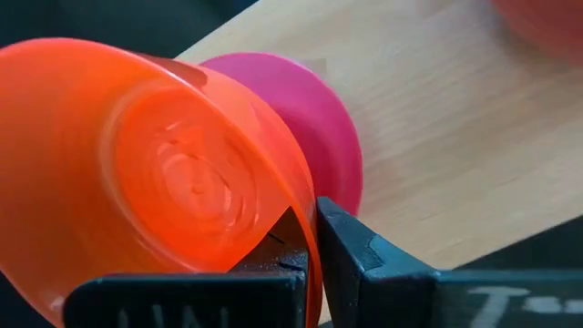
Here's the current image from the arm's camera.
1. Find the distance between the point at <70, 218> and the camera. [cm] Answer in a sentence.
I'd estimate 11.9 centimeters.
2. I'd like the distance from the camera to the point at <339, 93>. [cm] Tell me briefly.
Maybe 17.9 centimeters.
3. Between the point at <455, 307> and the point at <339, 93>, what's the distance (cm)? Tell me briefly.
Close to 15.5 centimeters.
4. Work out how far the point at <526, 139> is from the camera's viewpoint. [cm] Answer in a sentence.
The point at <526, 139> sits about 15.1 centimeters away.
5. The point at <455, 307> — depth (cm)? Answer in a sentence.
The point at <455, 307> sits about 3.6 centimeters away.
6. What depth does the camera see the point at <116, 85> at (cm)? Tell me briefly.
About 10.6 centimeters.
